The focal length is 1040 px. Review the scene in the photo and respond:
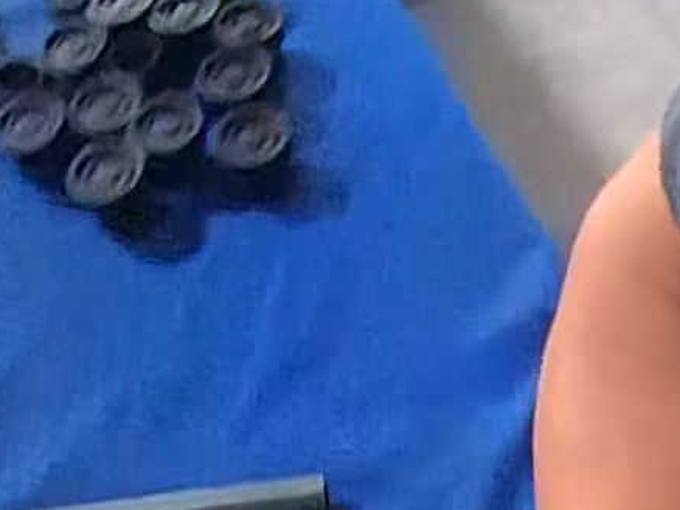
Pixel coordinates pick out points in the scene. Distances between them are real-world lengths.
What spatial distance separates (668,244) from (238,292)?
0.186 meters

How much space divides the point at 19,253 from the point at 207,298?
0.319ft

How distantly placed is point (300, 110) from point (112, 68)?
9.6 centimetres

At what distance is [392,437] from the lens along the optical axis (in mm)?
407

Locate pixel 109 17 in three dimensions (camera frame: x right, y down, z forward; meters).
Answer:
(-0.117, -0.120, 0.517)

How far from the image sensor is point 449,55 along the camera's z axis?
4.775 ft

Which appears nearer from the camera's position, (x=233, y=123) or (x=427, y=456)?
(x=427, y=456)

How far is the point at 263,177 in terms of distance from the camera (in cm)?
46.8

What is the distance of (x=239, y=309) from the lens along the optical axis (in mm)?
449

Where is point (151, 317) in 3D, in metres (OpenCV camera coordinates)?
(-0.083, 0.027, 0.455)

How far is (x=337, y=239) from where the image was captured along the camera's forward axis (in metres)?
0.460

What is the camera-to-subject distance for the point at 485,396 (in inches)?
16.20

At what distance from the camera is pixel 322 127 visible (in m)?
0.482

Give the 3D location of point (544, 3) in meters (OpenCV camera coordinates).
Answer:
(0.286, -0.353, 1.466)

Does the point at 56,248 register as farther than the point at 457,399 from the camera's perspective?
Yes

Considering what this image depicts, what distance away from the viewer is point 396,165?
1.583 ft

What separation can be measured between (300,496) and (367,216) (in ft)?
0.448

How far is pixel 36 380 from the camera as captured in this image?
1.478 feet

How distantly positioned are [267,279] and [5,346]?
0.122 metres

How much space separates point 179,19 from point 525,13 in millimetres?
1036
